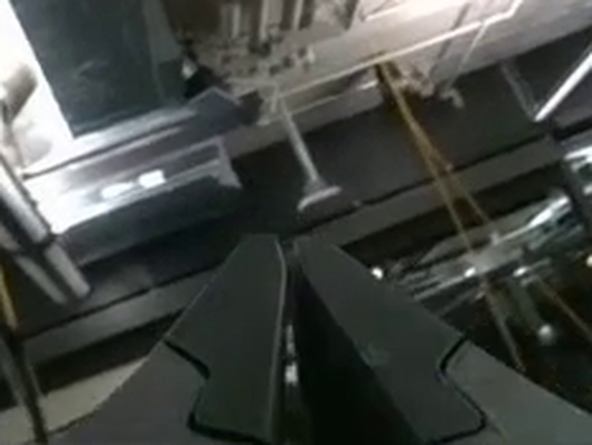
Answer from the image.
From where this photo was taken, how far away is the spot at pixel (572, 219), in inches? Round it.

It's 206 in away.

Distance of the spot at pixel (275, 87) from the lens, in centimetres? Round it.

About 439 cm.

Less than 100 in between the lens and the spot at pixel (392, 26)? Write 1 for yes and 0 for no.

0

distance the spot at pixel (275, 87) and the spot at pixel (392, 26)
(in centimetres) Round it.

The distance is about 75 cm.

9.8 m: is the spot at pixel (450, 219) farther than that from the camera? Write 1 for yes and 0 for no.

0

